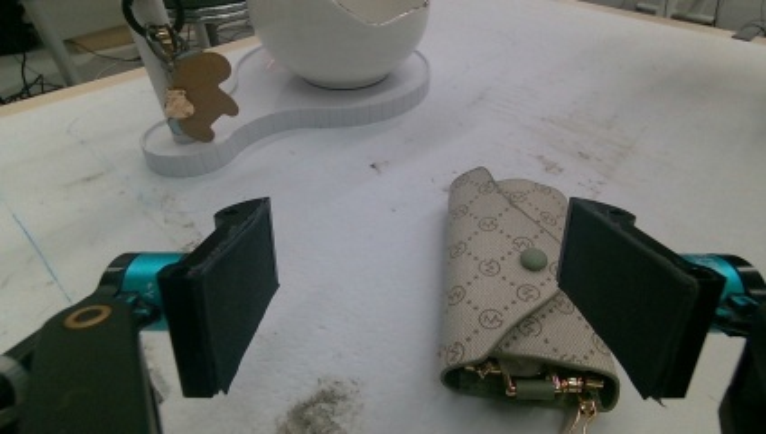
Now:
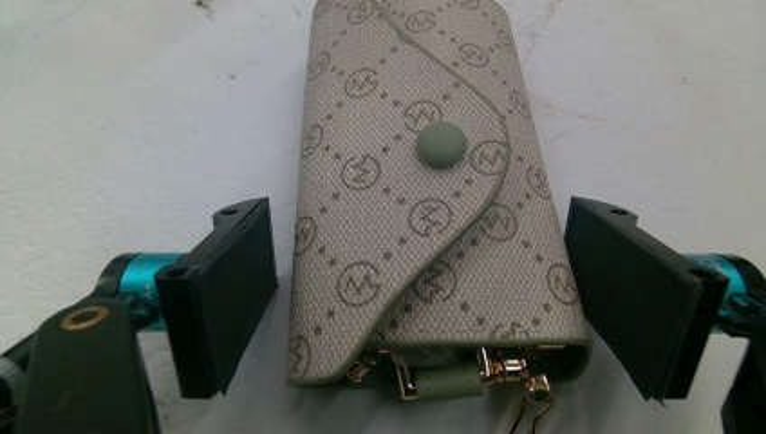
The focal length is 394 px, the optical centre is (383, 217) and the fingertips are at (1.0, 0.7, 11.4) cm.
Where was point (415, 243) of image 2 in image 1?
[521, 304]
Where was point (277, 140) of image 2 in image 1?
[422, 250]
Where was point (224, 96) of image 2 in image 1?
[389, 220]
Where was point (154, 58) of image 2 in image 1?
[346, 193]
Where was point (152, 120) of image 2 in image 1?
[346, 227]
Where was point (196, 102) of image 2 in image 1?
[372, 221]
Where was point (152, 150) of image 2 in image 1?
[347, 244]
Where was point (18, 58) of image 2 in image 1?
[270, 183]
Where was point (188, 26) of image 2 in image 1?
[367, 178]
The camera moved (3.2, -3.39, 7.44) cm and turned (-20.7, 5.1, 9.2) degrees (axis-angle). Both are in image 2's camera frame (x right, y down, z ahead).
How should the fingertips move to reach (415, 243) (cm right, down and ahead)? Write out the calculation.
In image 1: (521, 304)
Lens distortion: small
With the camera's turn undone = (521, 304) rotated by (20.7, -5.1, -9.2) degrees = (482, 140)
Shift in y = 140 - 243 = -103 px
Pixels from centre = 140 - 217 = -77 px
Depth = (focal length × move down - pixels from centre × move ahead) / shift = (394 × (-3.39) - (-77) × 7.44) / (-103) = (-1335.66 - (-572.88)) / (-103) = -762.78 / (-103) = 7.4 cm
Right of the camera = (x - centre x) × depth / focal length = (415 - 383) × 7.4 / 394 = 0.6 cm
Down from the camera = (y - centre y) × depth / focal length = (243 - 217) × 7.4 / 394 = 0.5 cm
Offset = (right, down, depth) - fingertips = (0.6, 0.5, 7.4) - (1.0, 0.7, 11.4) = (-0.4, -0.2, -4.0) cm
Between the fingers? maybe
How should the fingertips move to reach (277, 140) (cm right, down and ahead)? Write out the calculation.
In image 1: (422, 250)
Lens distortion: small
With the camera's turn undone = (422, 250) rotated by (20.7, -5.1, -9.2) degrees = (381, 101)
Shift in x = 381 - 277 = 104 px
Pixels from centre = 381 - 383 = -2 px
Depth = (focal length × move right - pixels from centre × move ahead) / shift = (394 × 3.2 - (-2) × 7.44) / 104 = (1260.8 - (-14.88)) / 104 = 1275.68 / 104 = 12.3 cm
Right of the camera = (x - centre x) × depth / focal length = (277 - 383) × 12.3 / 394 = -3.3 cm
Down from the camera = (y - centre y) × depth / focal length = (140 - 217) × 12.3 / 394 = -2.4 cm
Offset = (right, down, depth) - fingertips = (-3.3, -2.4, 12.3) - (1.0, 0.7, 11.4) = (-4.3, -3.1, 0.9) cm
Between the fingers? no
